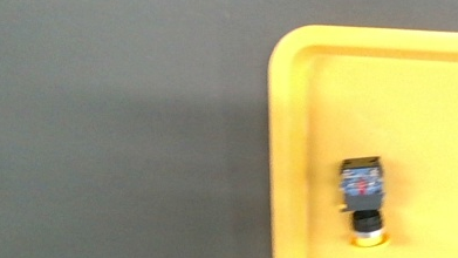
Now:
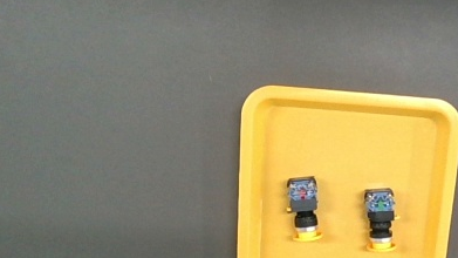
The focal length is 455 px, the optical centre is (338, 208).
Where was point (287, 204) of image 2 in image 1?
[341, 198]
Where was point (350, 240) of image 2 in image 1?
[430, 245]
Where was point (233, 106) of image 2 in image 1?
[262, 53]
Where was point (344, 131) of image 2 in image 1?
[427, 91]
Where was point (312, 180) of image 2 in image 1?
[375, 165]
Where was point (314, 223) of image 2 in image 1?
[378, 225]
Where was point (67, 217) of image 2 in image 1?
[67, 204]
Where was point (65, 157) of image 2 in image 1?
[52, 130]
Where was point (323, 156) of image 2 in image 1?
[394, 128]
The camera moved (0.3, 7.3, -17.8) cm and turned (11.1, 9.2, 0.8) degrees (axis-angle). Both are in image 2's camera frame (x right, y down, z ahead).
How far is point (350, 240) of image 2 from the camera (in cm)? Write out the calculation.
Match in image 1: (430, 245)
Lens distortion: small
Without the rotation = (430, 245) rotated by (-11.1, -9.2, -0.8) degrees = (359, 334)
Shift in y = 334 - 240 = 94 px
Pixels from centre = 334 - 208 = 126 px
Depth = (focal length * move down - pixels from centre * move ahead) / shift = (455 * 7.3 - 126 * (-17.8)) / 94 = (3321.5 - (-2242.8)) / 94 = 5564.3 / 94 = 59.2 cm
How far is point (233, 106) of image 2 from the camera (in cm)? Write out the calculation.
Match in image 1: (262, 53)
Lens distortion: small
Without the rotation = (262, 53) rotated by (-11.1, -9.2, -0.8) degrees = (188, 144)
Shift in x = 188 - 233 = -45 px
Pixels from centre = 188 - 338 = -150 px
Depth = (focal length * move right - pixels from centre * move ahead) / shift = (455 * 0.3 - (-150) * (-17.8)) / (-45) = (136.5 - 2670) / (-45) = -2533.5 / (-45) = 56.3 cm
